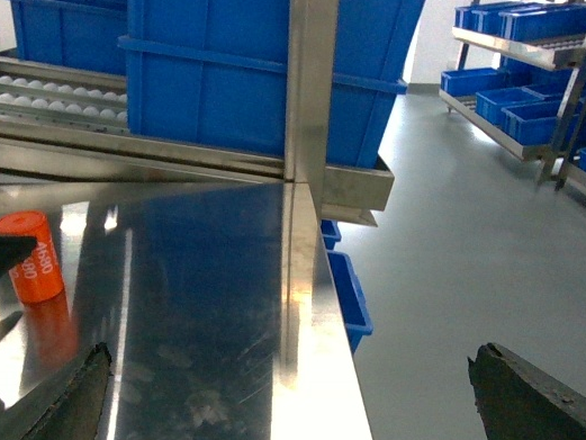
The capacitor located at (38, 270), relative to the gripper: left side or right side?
left
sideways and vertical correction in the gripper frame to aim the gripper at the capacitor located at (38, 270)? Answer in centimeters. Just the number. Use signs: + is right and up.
[-22.1, -16.7]
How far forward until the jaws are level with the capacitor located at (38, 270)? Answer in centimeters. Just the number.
29.9
